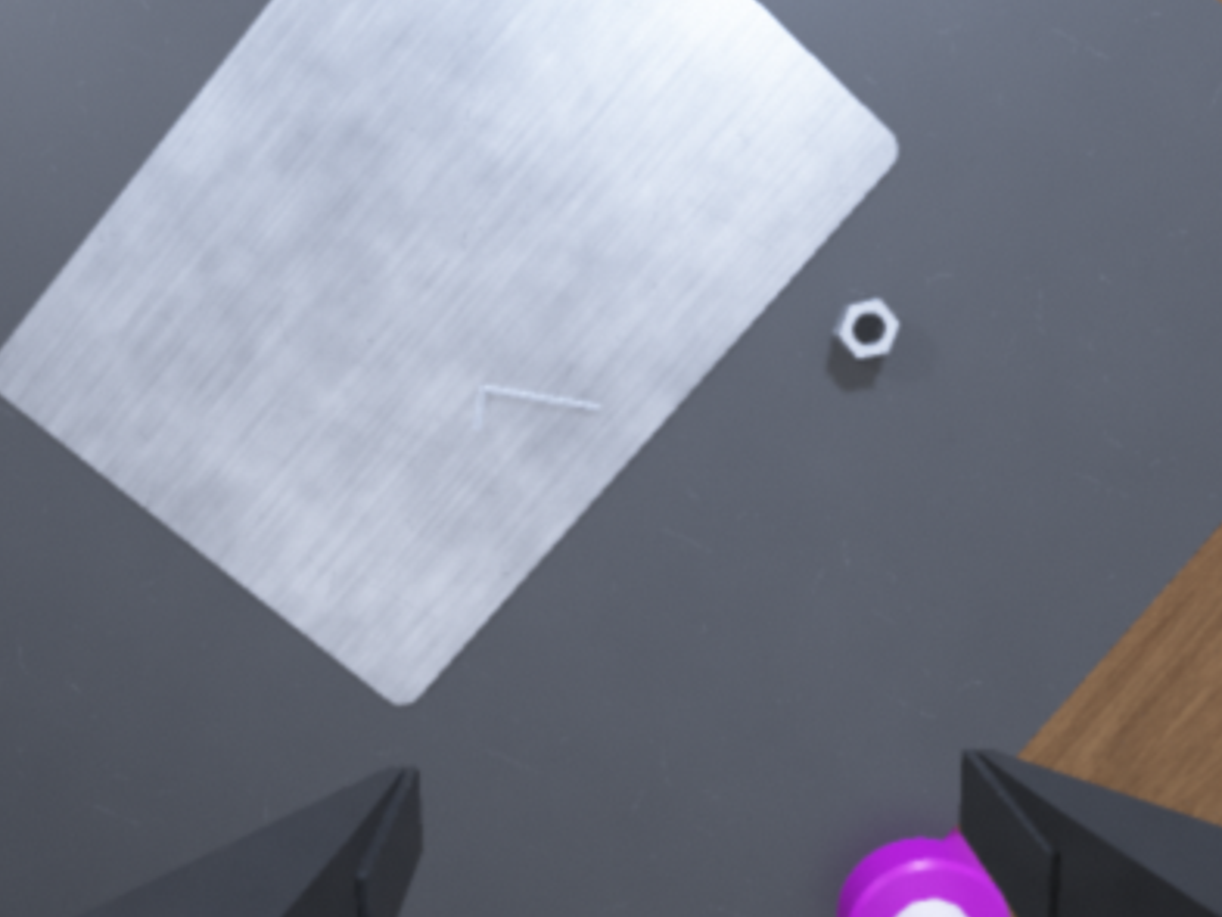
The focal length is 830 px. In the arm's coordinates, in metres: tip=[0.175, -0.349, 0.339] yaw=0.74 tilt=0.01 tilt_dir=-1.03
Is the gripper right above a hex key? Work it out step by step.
Hex key: pixel (527, 396)
Going straight down, the gripper lands at: (640, 465)
Error right in the image ~ -0.056 m
Error up in the image ~ 0.036 m
Image right, in the arm's axes = (cos(yaw), sin(yaw)) = (cos(0.74), sin(0.74)) = (0.738, 0.674)
Image up, in the arm's axes = (-sin(yaw), cos(yaw)) = (-0.674, 0.738)
Move = error right * image right + error up * image up = -0.056 * (0.738, 0.674) + 0.036 * (-0.674, 0.738) = (-0.066, -0.011) m
New position = tip + move = (0.175, -0.349) + (-0.066, -0.011) = (0.109, -0.360) m
Length of the move = sqrt((-0.066)**2 + (-0.011)**2) = 0.067 m
Lined up (within 0.02 m)? 0.067 >= 0.02, so no
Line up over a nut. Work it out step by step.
Nut: pixel (881, 337)
Going straight down, the gripper lands at: (640, 465)
Error right in the image ~ 0.120 m
Error up in the image ~ 0.064 m
Image right, in the arm's axes = (cos(yaw), sin(yaw)) = (cos(0.74), sin(0.74)) = (0.738, 0.674)
Image up, in the arm's axes = (-sin(yaw), cos(yaw)) = (-0.674, 0.738)
Move = error right * image right + error up * image up = 0.120 * (0.738, 0.674) + 0.064 * (-0.674, 0.738) = (0.045, 0.128) m
New position = tip + move = (0.175, -0.349) + (0.045, 0.128) = (0.220, -0.221) m
Length of the move = sqrt(0.045**2 + 0.128**2) = 0.136 m
Lined up already (within 0.02 m)? 0.136 >= 0.02, so no
